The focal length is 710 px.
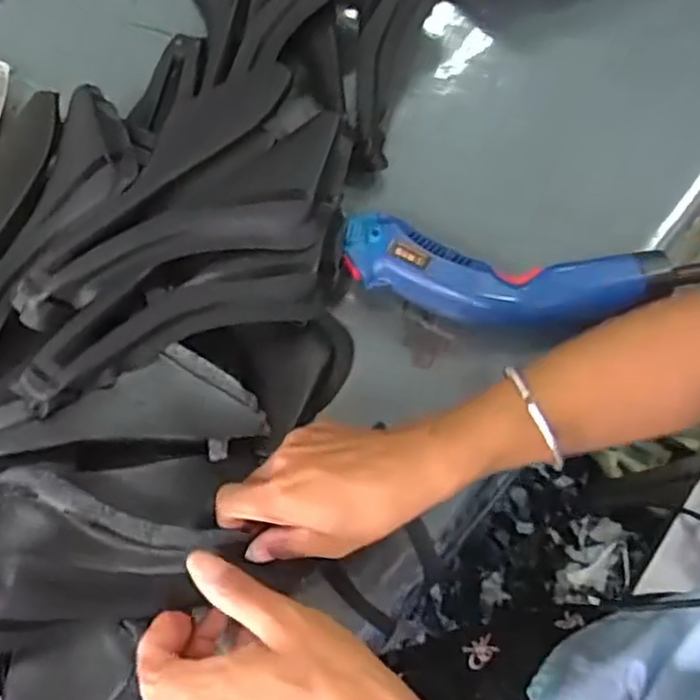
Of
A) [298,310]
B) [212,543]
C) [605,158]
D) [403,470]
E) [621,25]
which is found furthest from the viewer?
[605,158]

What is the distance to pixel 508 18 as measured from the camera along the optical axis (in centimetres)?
65.2

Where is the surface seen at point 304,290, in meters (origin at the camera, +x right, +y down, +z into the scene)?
(-0.030, -0.039, 0.468)

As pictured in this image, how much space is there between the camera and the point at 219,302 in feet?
1.48

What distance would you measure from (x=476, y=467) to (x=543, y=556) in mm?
750

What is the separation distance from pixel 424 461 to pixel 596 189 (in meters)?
0.81

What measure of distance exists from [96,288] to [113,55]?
26.6cm

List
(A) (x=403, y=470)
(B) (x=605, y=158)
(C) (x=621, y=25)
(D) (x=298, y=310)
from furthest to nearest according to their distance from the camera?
(B) (x=605, y=158), (C) (x=621, y=25), (D) (x=298, y=310), (A) (x=403, y=470)

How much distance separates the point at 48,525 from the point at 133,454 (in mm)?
62

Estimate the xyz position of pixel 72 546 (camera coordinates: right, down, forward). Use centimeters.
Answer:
(-14.6, 10.4, 37.4)

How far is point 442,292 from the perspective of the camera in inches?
18.71

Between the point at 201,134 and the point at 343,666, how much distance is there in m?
0.35

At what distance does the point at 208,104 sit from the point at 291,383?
207 millimetres

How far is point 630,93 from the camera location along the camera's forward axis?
1.00 metres

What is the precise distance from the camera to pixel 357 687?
0.34 metres

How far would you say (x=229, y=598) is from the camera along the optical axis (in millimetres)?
350

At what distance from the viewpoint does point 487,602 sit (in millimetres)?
1046

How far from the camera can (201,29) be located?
0.59m

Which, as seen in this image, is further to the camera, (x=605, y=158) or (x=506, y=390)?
(x=605, y=158)

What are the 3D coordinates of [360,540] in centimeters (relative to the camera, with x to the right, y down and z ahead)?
(0.5, 10.0, 37.5)

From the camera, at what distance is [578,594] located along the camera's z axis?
1.08 m

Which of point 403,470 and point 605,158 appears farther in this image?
point 605,158

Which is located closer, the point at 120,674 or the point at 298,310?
the point at 120,674
